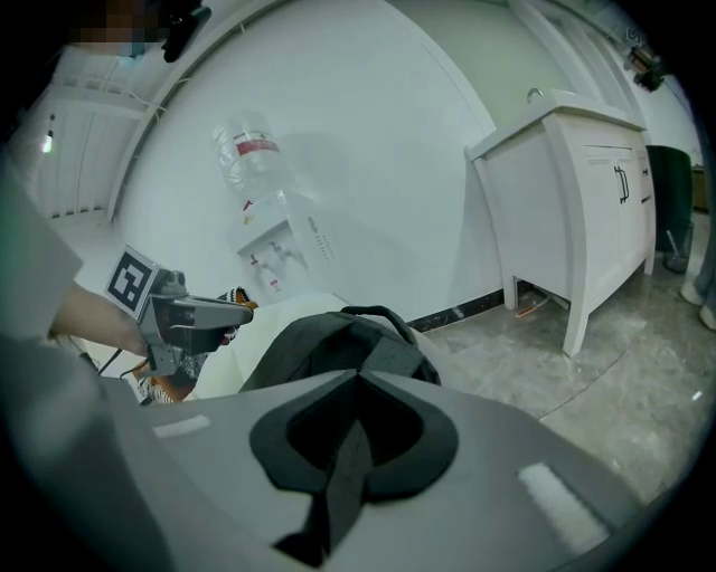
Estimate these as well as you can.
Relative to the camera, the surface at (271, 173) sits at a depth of 51 cm.
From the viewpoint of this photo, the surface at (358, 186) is 69 cm away.
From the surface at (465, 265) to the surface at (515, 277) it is 26 cm.
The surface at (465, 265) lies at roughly 74 cm from the camera.
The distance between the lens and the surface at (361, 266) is 81 cm.
